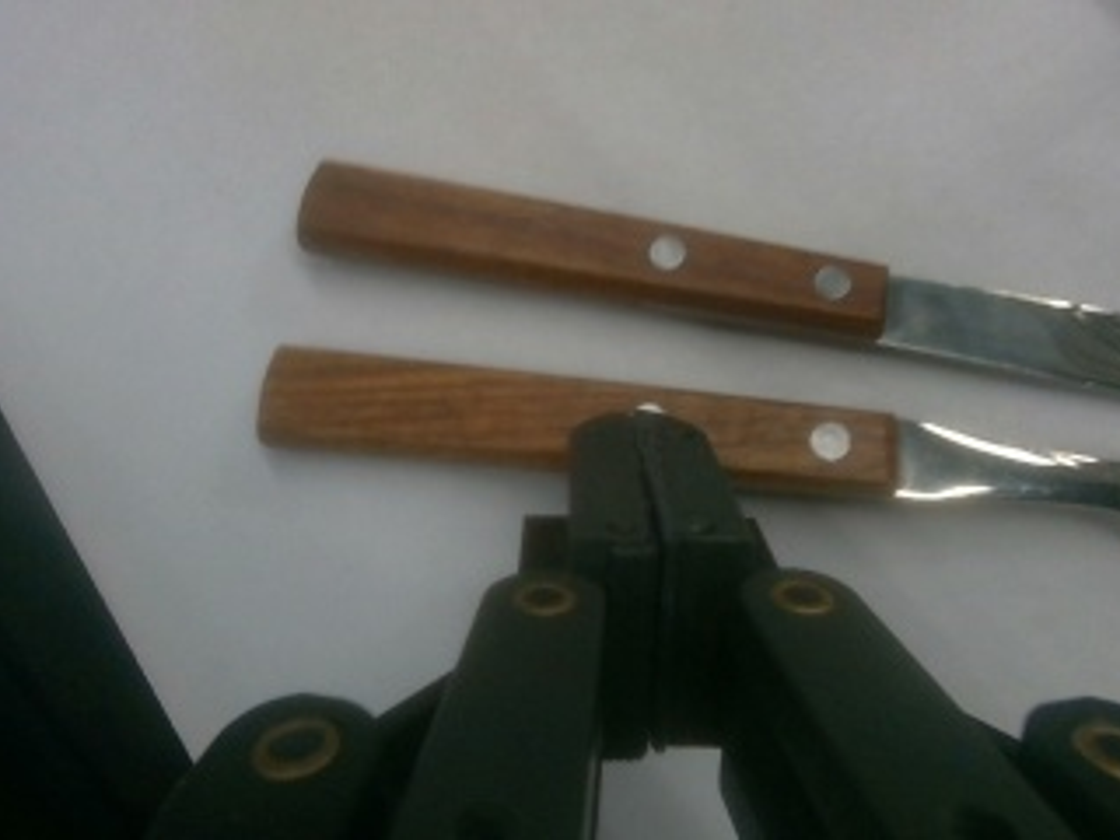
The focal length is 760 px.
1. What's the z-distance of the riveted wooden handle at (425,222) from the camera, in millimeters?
126 millimeters.
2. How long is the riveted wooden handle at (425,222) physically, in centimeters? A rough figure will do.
10 centimeters.
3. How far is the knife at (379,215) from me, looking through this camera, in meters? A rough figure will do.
0.13 meters.
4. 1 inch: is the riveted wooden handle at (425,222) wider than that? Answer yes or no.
No.
